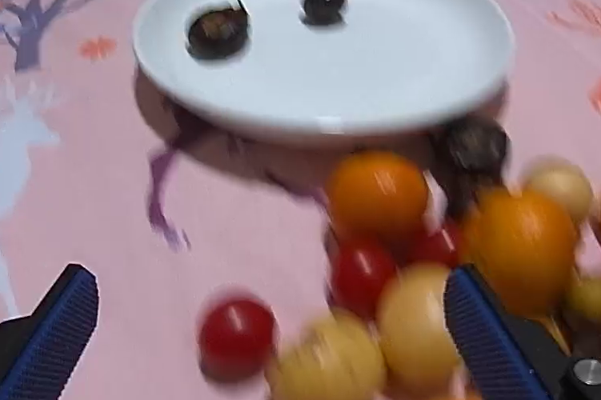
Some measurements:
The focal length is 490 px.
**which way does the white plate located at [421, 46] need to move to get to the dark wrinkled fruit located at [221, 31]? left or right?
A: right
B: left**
B

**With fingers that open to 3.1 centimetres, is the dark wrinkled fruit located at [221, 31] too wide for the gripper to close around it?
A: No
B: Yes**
B

